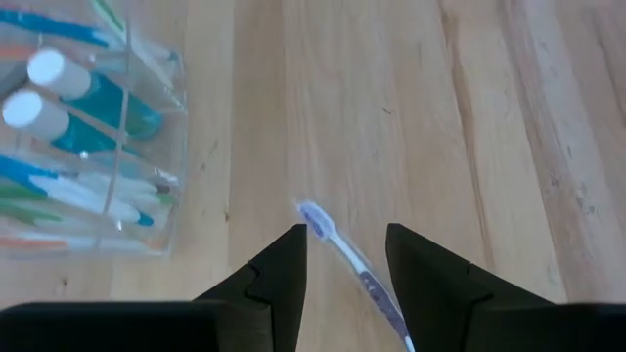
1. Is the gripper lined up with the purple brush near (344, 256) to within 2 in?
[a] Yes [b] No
[b] No
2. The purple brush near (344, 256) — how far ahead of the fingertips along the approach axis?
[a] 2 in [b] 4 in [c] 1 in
[b] 4 in
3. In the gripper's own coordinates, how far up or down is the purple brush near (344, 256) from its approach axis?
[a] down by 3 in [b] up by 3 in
[a] down by 3 in
